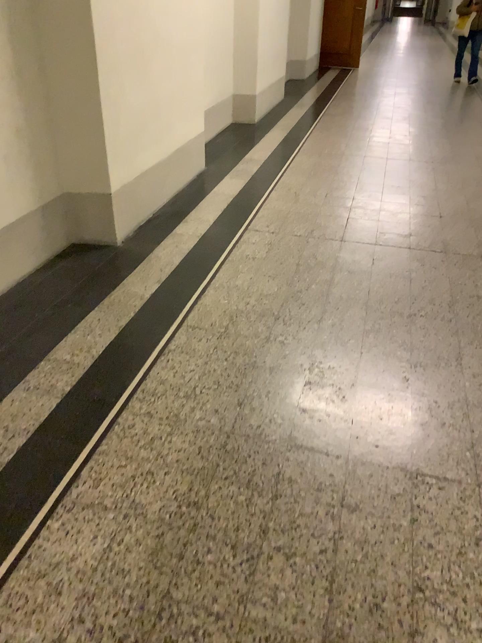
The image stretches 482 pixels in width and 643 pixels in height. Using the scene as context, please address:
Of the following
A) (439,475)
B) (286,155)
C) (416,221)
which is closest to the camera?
(439,475)

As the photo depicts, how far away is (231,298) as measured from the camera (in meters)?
2.62

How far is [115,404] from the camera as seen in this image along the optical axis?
6.36 feet

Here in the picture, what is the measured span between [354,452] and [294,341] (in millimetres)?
654

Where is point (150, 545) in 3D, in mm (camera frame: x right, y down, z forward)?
(-244, 629, 1454)

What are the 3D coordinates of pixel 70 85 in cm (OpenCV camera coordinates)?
(-86, -116, 269)

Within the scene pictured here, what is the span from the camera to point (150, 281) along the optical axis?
9.09 feet

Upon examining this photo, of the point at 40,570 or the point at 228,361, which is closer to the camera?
the point at 40,570

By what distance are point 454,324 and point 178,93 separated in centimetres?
257

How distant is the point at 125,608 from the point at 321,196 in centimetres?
324

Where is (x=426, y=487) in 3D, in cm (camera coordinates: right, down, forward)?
(58, 54, 166)

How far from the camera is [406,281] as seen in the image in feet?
9.32

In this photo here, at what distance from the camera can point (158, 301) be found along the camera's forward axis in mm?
2582

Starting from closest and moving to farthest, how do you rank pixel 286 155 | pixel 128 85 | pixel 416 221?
pixel 128 85, pixel 416 221, pixel 286 155

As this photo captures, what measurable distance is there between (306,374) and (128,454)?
2.54ft

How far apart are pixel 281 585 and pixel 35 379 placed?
47.8 inches

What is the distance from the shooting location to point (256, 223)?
3482mm

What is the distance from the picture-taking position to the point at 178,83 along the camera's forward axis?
380 centimetres

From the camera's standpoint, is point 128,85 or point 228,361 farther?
point 128,85

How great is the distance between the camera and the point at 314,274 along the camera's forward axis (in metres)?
2.88

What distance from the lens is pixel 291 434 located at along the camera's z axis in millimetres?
1838

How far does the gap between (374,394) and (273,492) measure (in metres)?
0.63

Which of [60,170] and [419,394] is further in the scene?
[60,170]
